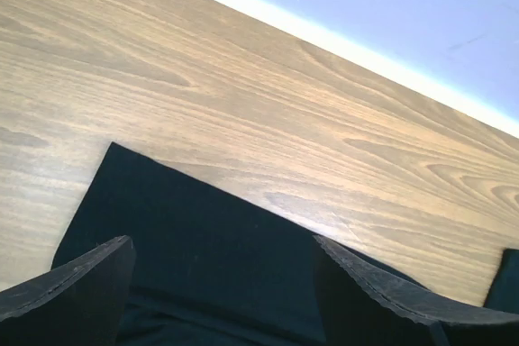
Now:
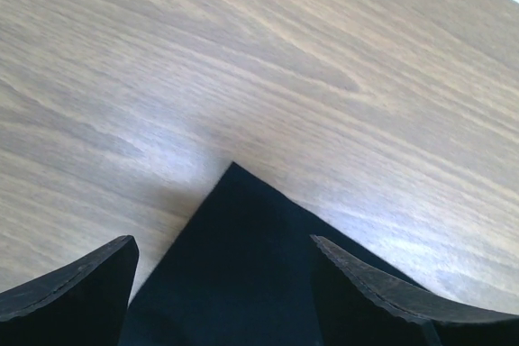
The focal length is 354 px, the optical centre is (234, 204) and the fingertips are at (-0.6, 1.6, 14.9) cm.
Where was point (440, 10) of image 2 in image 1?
[228, 32]
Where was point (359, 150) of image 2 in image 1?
[198, 122]
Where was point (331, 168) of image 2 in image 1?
[182, 136]
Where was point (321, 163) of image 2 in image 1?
[174, 134]
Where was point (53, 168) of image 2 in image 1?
out of view
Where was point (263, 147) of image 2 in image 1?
[134, 128]
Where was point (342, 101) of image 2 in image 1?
[181, 93]
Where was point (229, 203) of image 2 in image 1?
[116, 169]
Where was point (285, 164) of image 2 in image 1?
[151, 137]
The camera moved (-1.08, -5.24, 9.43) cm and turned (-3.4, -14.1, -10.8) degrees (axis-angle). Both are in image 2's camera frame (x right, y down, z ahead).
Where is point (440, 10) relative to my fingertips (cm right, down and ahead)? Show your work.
Same point in image 1: (228, 32)
Lens distortion: small
Corrected for the turn = (228, 32) rotated by (3.4, 14.1, 10.8) degrees = (355, 9)
Parallax in x = 355 - 440 = -85 px
Pixels from centre = 355 - 234 = 121 px
Depth = (focal length * move right - pixels from centre * move ahead) / parallax = (354 * (-1.08) - 121 * 9.43) / (-85) = (-382.32 - 1141.03) / (-85) = -1523.35 / (-85) = 17.9 cm
Right of the camera: about 10.5 cm
Down from the camera: about -10.0 cm
From the fingertips = (right, down, depth) - fingertips = (10.5, -10.0, 17.9) - (-0.6, 1.6, 14.9) = (11.1, -11.6, 3.0) cm
Would the fingertips close on that exact spot? no
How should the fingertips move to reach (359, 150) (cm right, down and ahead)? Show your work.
Same point in image 1: (198, 122)
Lens distortion: small
Corrected for the turn = (198, 122) rotated by (3.4, 14.1, 10.8) degrees = (304, 101)
Parallax in x = 304 - 359 = -55 px
Pixels from centre = 304 - 234 = 70 px
Depth = (focal length * move right - pixels from centre * move ahead) / parallax = (354 * (-1.08) - 70 * 9.43) / (-55) = (-382.32 - 660.1) / (-55) = -1042.42 / (-55) = 19.0 cm
Right of the camera = (x - centre x) * depth / focal length = (359 - 234) * 19.0 / 354 = 6.7 cm
Down from the camera = (y - centre y) * depth / focal length = (150 - 204) * 19.0 / 354 = -2.9 cm
From the fingertips = (right, down, depth) - fingertips = (6.7, -2.9, 19.0) - (-0.6, 1.6, 14.9) = (7.3, -4.5, 4.1) cm
Would the fingertips close on that exact spot? no
